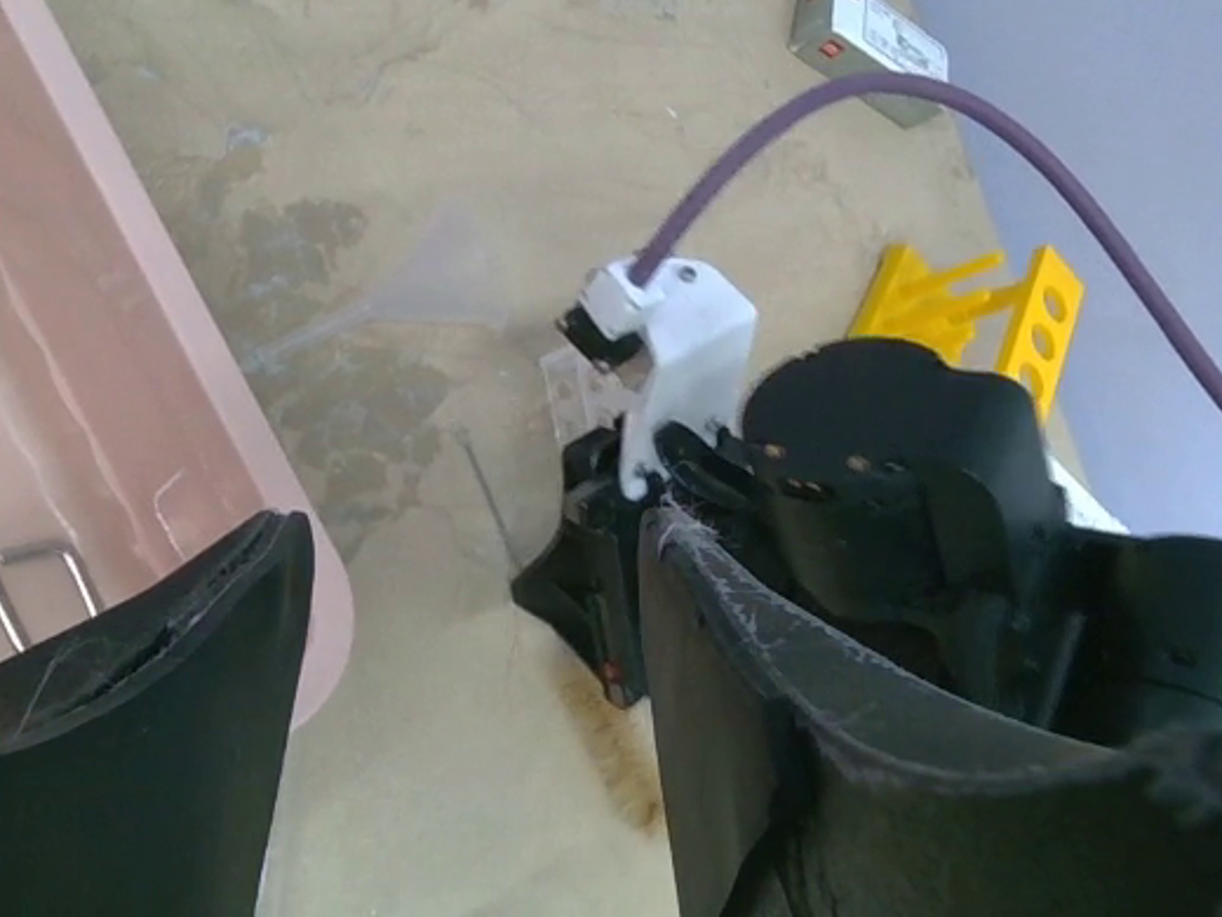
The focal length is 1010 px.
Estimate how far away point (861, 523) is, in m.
0.25
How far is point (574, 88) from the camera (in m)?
0.55
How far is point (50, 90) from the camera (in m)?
0.26
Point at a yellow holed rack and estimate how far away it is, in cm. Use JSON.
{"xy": [922, 311], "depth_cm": 62.2}
